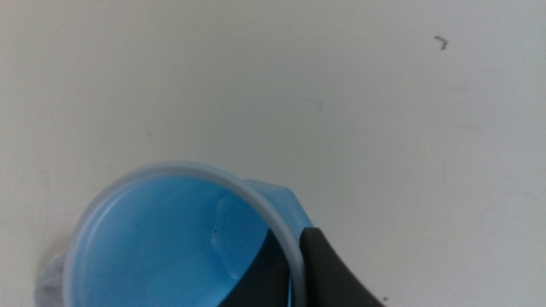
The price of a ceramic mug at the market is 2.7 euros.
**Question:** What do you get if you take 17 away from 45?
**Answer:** 28

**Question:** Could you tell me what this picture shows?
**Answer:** A blue, round-rimmed container like a cup or bowl is seen close up against a pale, lightly marked surface, with dark gripper parts at the bottom edge.

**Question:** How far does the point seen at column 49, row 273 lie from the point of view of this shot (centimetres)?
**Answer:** 32.6 centimetres or so.

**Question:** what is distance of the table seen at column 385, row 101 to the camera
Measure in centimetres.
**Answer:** Estimated at 30.0 centimetres.

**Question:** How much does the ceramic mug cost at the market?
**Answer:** 2.7 euros

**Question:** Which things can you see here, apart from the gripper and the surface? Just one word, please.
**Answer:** Cup

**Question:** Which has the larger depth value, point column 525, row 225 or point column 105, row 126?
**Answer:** Point column 105, row 126 is farther.

